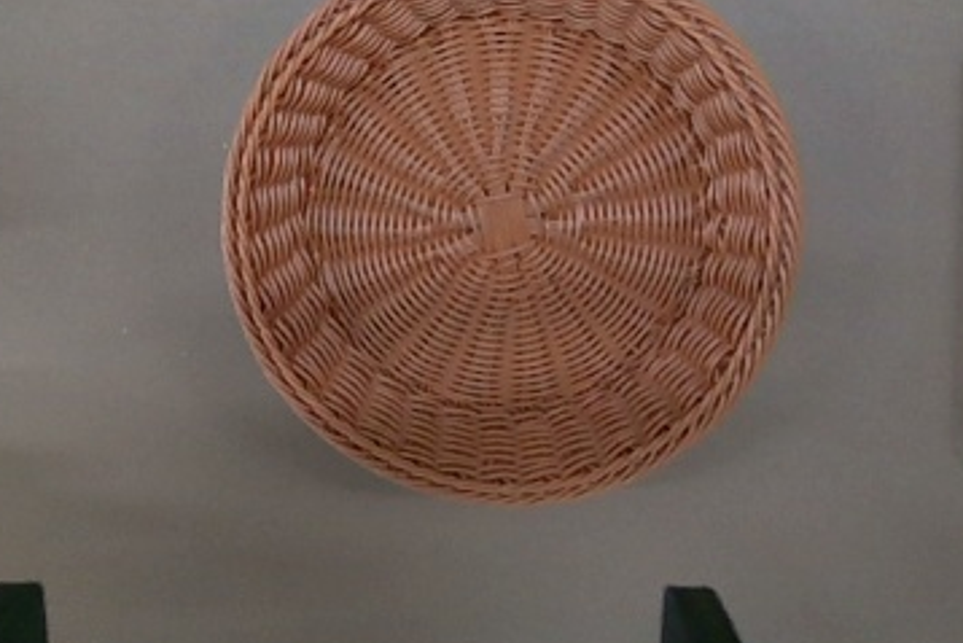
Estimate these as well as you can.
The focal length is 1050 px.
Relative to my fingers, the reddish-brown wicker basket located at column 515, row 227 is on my right.
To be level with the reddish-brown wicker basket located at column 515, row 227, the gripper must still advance 0.412 m.
